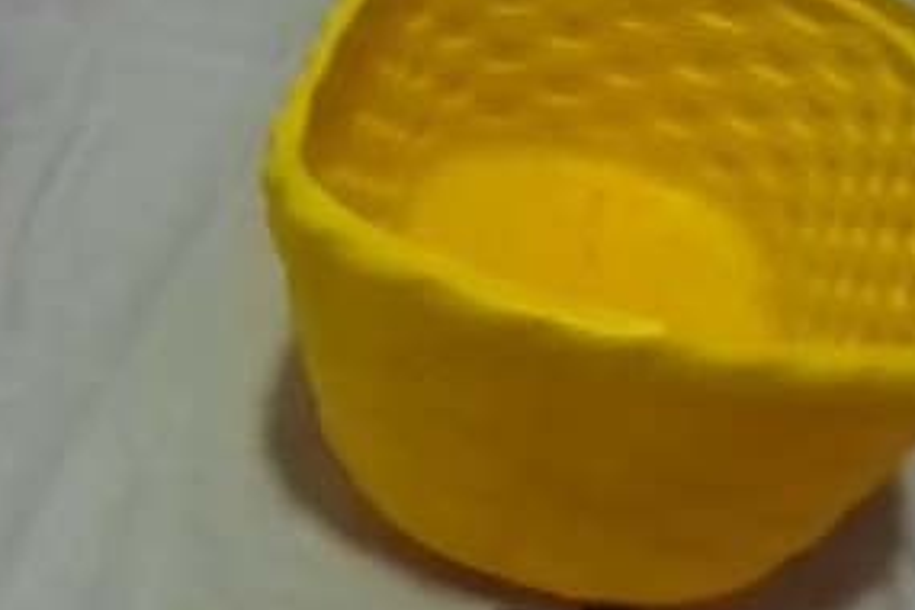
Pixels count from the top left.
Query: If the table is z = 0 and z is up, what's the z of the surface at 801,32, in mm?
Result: 77 millimetres
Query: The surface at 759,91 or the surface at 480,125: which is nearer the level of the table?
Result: The surface at 480,125
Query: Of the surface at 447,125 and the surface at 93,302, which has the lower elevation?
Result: The surface at 93,302
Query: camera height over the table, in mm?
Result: 263 millimetres
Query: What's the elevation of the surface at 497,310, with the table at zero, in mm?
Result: 104 millimetres
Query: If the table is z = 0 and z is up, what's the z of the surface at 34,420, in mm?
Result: 0 millimetres
